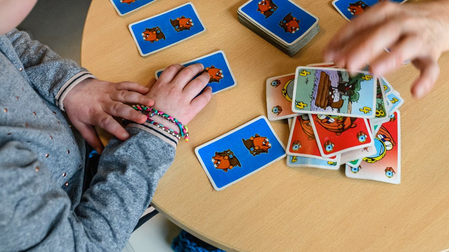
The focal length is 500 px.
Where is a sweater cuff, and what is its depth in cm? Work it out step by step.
Location: (156, 132)
Endpoints: (128, 123), (176, 142)
Size in the image = √((176 − 128)² + (142 − 123)²) = 52 px
Real size ≈ 5.3 cm
Depth = focal length × real size ÷ size in the image = 500 × 5.3 ÷ 52 = 51.0 cm
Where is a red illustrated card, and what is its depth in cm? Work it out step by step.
Location: (340, 133)
Endpoints: (314, 132), (372, 136)
Size in the image = √((372 − 314)² + (136 − 132)²) = 58 px
Real size ≈ 5.9 cm
Depth = focal length × real size ÷ size in the image = 500 × 5.9 ÷ 58 = 50.9 cm
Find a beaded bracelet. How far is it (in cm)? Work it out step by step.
Location: (164, 116)
Endpoints: (132, 104), (189, 136)
Size in the image = √((189 − 132)² + (136 − 104)²) = 65 px
Real size ≈ 6.8 cm
Depth = focal length × real size ÷ size in the image = 500 × 6.8 ÷ 65 = 52.3 cm
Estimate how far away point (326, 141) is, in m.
0.51
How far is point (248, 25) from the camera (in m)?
0.60
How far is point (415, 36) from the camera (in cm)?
49.1
